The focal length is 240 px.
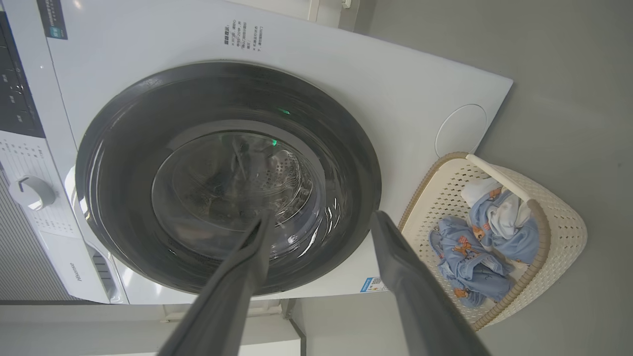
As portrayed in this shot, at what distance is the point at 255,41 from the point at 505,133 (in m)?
0.469

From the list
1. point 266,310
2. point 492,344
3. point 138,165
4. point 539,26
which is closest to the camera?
point 138,165

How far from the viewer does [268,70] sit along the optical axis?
11.29 inches

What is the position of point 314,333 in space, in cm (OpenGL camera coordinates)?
(-0.7, -82.5, -147.5)

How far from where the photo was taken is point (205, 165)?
1.379 ft

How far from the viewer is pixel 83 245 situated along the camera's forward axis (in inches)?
17.72

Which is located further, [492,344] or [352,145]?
[492,344]

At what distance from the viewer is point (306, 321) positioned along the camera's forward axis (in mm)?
1645

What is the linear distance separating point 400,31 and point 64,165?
94.9 centimetres

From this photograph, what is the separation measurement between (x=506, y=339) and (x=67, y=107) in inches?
31.42

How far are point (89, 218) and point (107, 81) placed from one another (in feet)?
0.672

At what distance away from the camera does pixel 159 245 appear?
0.443 m

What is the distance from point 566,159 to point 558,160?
0.012 meters

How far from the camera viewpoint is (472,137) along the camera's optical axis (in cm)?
46.5

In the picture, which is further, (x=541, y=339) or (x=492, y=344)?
(x=492, y=344)

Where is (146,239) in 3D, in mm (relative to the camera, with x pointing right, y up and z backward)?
(-297, -72, -422)

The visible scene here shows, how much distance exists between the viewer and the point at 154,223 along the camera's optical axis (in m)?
0.421

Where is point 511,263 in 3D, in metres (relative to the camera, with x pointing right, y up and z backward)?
(0.334, -0.113, -0.406)

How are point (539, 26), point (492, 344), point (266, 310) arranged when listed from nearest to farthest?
point (539, 26), point (492, 344), point (266, 310)

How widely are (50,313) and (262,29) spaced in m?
3.488

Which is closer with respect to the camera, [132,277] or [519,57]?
[519,57]

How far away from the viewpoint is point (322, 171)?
0.425m

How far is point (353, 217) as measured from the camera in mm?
466
